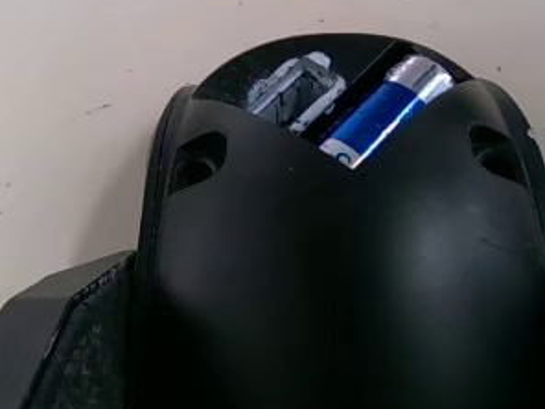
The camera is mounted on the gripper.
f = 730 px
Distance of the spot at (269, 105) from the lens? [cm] About 10.7 cm
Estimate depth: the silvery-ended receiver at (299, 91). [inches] About 4.3 in
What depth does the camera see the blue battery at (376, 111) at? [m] About 0.104 m
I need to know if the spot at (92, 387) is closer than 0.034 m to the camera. No
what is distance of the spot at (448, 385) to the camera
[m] About 0.081 m
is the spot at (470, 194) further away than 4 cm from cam Yes
